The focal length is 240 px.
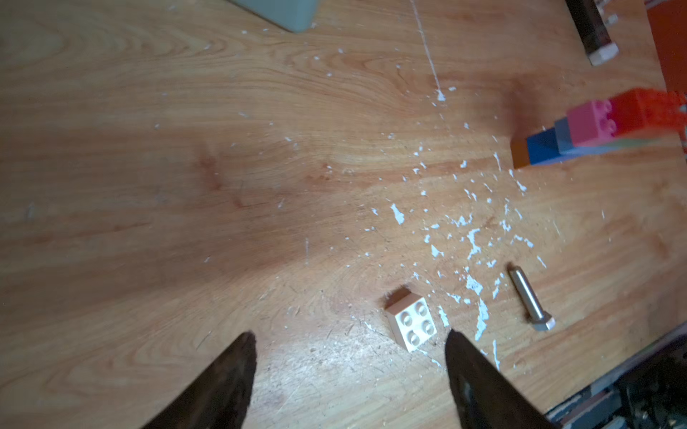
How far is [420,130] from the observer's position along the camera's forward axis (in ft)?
0.842

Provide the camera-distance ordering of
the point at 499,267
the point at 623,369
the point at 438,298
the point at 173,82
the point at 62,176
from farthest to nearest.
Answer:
the point at 623,369 → the point at 499,267 → the point at 438,298 → the point at 173,82 → the point at 62,176

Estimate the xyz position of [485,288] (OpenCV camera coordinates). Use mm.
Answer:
(148, 82, 259)

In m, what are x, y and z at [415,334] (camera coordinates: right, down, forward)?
(0.057, 0.100, 0.203)

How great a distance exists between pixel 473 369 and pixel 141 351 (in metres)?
0.200

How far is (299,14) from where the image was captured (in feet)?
0.643

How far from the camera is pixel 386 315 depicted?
0.712 feet

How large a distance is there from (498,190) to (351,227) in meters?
0.187

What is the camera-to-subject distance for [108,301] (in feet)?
0.515

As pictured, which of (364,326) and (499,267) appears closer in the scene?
(364,326)

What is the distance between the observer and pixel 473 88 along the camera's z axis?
0.951ft

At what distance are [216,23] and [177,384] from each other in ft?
0.854

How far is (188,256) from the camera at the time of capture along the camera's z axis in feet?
0.572

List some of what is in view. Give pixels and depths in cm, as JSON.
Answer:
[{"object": "bolt", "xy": [530, 297], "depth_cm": 26.0}, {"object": "pink block", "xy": [603, 129], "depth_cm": 19.8}, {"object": "white brick", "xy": [411, 323], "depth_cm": 20.1}]

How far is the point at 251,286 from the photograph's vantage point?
0.608ft

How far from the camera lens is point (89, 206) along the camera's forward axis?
15.9cm

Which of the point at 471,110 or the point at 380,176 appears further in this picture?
the point at 471,110

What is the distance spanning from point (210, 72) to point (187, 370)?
21.0cm
